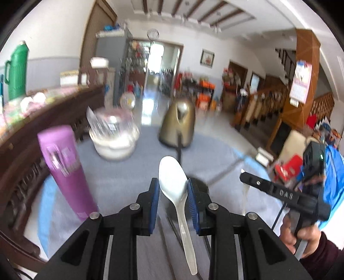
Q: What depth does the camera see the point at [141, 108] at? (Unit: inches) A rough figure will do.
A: Estimated at 117 in.
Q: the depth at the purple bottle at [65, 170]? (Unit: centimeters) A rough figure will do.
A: Around 14 cm.
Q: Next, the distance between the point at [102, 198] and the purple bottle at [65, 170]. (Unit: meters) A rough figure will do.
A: I'd say 0.20 m.
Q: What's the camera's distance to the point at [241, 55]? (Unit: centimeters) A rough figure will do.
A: 364 cm.
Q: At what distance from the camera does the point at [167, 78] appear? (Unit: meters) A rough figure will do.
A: I'd estimate 4.26 m.
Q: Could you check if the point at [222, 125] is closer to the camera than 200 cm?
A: no
